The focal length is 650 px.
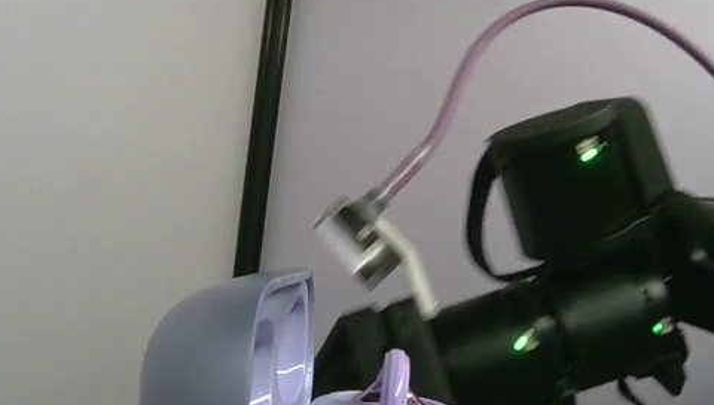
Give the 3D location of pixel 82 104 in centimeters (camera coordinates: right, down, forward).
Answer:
(-30.8, -11.0, 73.3)

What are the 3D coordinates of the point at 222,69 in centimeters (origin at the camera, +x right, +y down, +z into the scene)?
(-18.7, -18.7, 90.5)

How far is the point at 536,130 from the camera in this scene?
26.9 centimetres

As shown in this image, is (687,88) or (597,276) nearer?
(597,276)

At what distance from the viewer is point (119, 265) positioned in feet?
2.670

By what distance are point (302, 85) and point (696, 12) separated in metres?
0.527

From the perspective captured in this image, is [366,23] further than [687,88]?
Yes

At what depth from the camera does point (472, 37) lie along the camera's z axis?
0.817 metres

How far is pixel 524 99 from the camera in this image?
0.787 meters

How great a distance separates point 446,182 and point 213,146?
33.2cm

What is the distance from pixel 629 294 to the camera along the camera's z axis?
0.274 meters

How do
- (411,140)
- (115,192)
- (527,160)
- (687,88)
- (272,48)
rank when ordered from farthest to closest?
1. (272,48)
2. (411,140)
3. (115,192)
4. (687,88)
5. (527,160)

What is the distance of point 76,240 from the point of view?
75.7 cm

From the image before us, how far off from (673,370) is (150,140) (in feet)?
2.246

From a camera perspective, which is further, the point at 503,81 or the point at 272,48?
the point at 272,48

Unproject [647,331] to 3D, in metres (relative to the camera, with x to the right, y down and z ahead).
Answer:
(0.124, 0.055, 0.272)

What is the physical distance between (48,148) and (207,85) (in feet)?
0.794

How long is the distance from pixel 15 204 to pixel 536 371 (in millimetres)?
604

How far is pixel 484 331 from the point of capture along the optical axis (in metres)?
0.280

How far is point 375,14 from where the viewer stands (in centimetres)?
89.3

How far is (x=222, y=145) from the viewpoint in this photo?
3.050 feet

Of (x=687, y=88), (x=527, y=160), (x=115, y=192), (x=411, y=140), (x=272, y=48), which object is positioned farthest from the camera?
(x=272, y=48)

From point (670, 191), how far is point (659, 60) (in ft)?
1.631
